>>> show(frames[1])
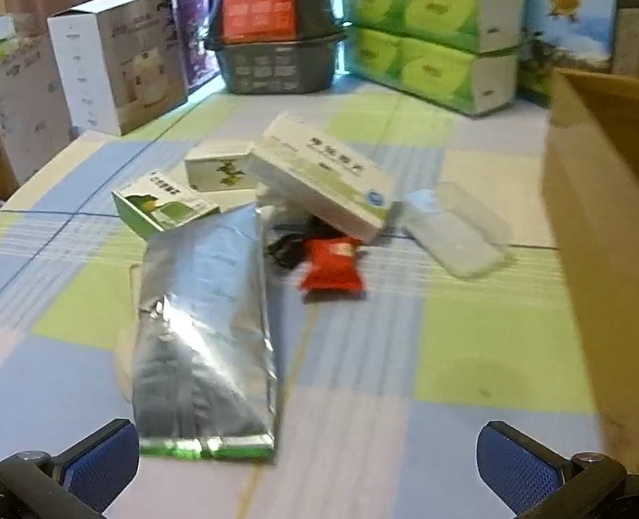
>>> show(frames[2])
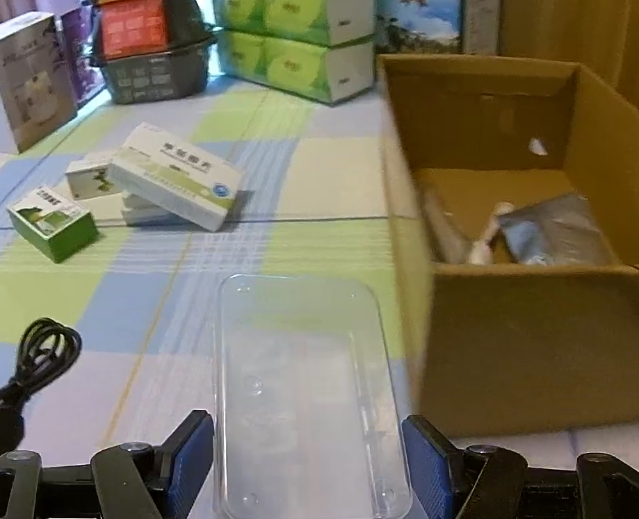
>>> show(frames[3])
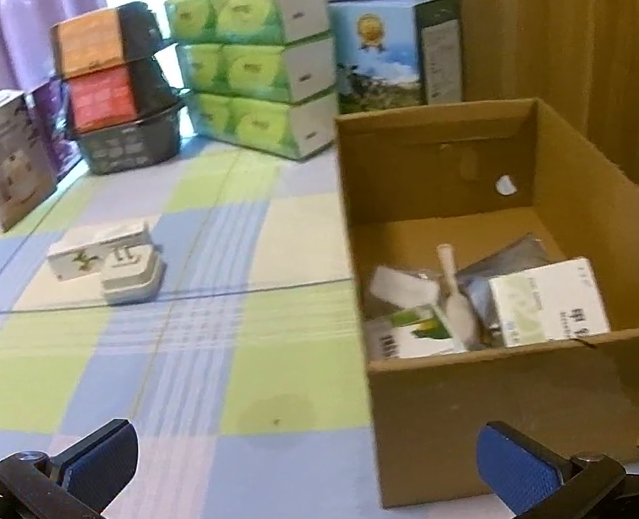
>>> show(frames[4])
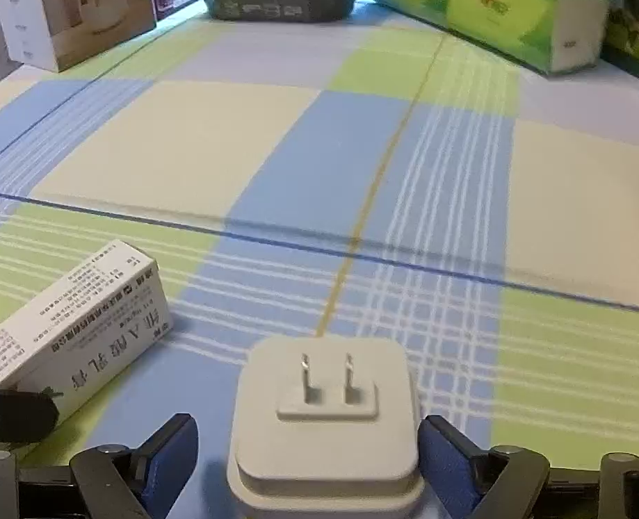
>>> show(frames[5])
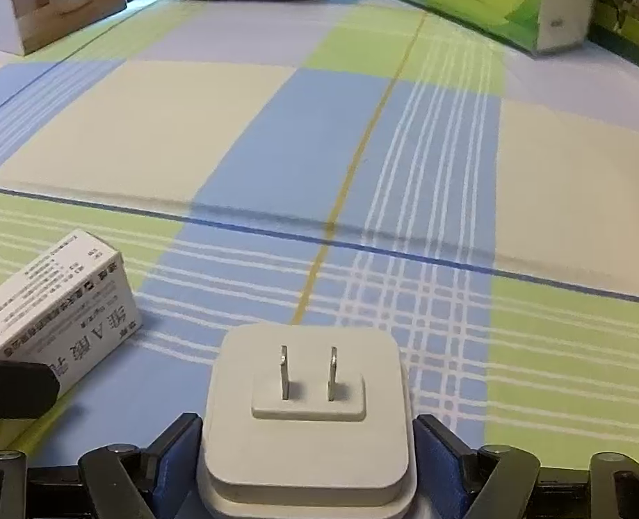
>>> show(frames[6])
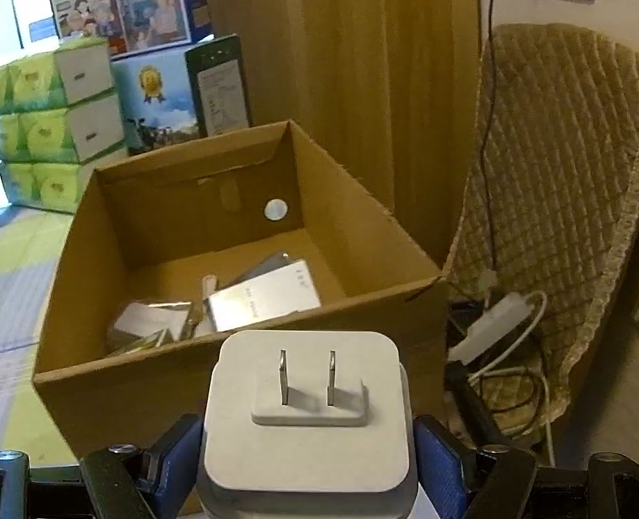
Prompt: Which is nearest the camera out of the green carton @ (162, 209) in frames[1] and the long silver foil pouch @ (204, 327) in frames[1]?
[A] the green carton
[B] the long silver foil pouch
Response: B

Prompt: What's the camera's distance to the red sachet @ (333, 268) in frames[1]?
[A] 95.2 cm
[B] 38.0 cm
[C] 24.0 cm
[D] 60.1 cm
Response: B

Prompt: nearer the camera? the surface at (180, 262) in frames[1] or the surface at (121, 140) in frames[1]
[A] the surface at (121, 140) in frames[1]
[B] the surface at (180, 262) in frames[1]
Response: B

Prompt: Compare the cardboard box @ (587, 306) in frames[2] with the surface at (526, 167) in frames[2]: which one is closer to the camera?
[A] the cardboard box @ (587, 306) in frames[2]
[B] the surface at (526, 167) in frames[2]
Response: A

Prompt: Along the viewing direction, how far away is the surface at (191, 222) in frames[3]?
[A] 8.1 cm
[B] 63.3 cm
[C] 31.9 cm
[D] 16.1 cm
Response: B

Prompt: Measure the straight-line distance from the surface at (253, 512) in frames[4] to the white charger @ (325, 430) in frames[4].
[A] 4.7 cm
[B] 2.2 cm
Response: A

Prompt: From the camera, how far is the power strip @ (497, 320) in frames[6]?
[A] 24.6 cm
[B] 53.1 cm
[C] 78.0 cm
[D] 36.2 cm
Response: C

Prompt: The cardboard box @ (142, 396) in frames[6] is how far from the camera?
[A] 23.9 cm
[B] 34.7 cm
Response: A

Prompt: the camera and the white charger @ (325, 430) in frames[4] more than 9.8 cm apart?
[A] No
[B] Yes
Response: B

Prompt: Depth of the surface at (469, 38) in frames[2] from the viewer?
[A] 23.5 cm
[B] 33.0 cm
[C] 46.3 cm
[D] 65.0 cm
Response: D

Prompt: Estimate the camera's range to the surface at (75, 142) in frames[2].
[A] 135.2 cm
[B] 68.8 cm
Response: B

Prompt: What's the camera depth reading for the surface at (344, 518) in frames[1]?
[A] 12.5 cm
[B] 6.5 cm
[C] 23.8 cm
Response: C

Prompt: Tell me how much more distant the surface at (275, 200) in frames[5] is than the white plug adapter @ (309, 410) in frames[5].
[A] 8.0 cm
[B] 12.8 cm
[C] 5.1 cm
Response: B

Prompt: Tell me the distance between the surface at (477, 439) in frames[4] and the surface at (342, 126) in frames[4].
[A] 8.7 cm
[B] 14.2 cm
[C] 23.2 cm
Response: C

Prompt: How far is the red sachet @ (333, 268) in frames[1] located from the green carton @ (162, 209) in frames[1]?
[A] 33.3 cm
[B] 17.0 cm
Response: B

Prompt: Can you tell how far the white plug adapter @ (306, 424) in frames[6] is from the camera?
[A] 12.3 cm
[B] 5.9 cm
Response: A

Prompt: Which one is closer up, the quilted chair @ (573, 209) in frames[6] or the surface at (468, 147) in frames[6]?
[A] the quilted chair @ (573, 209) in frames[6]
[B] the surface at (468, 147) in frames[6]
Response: A

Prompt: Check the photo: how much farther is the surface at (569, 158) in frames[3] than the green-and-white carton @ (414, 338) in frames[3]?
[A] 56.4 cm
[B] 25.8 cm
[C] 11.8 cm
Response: C

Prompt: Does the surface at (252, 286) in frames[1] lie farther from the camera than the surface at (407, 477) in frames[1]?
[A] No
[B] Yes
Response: B

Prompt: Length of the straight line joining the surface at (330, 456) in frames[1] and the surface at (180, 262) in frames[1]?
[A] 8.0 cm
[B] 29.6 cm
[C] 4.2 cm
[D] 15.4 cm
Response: D

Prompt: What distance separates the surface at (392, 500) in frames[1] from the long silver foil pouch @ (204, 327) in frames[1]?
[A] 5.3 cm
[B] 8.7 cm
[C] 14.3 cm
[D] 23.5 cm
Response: C

